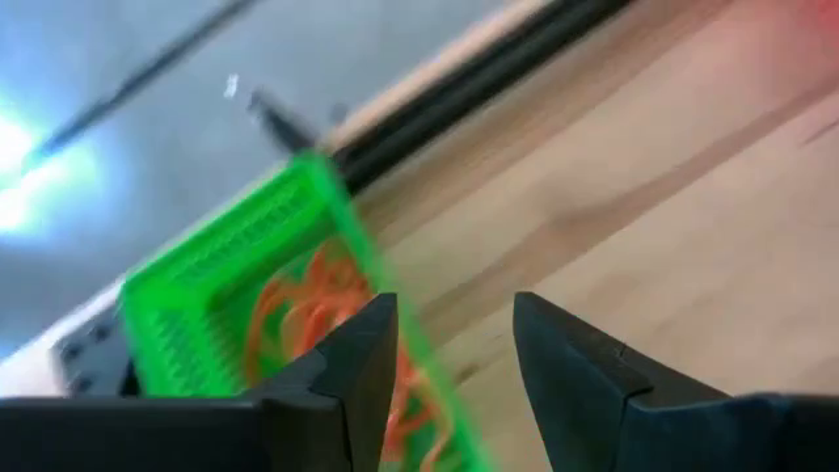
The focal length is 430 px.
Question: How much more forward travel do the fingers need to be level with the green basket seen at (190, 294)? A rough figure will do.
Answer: 10 cm

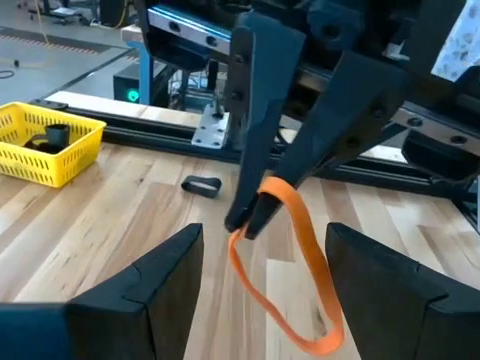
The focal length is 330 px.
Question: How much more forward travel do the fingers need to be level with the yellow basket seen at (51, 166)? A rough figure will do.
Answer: 27 cm

